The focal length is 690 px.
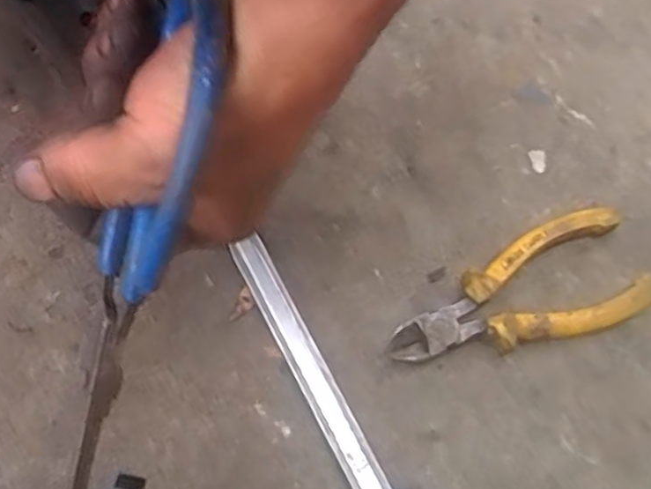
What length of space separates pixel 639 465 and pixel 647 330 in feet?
0.230

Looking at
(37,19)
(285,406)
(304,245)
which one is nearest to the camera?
(285,406)

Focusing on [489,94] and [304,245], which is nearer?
[304,245]

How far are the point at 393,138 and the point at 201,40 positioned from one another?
238 mm

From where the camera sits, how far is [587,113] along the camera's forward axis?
0.422 metres

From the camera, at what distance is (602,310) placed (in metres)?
0.359

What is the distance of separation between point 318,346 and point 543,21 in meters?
0.261

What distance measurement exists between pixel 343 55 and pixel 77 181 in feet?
0.288

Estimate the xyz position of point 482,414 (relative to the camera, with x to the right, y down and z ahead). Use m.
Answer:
(0.078, 0.085, 0.345)

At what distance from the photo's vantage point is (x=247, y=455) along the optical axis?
0.332 meters

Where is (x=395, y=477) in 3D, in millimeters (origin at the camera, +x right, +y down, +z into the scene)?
(34, 111, 329)

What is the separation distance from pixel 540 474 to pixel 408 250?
0.427ft

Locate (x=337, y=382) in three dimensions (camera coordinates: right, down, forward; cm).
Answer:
(0.6, 6.9, 34.2)

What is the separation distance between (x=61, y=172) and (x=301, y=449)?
187mm

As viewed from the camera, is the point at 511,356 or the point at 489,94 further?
the point at 489,94

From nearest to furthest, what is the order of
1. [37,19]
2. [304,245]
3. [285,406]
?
[285,406]
[304,245]
[37,19]

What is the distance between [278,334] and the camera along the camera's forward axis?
13.73 inches

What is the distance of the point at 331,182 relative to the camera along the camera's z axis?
391mm

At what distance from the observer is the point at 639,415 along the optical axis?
351 mm

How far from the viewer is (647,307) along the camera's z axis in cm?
37.0

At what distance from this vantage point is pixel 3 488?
318 mm

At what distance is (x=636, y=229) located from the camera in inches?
15.47

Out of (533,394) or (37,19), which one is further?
(37,19)
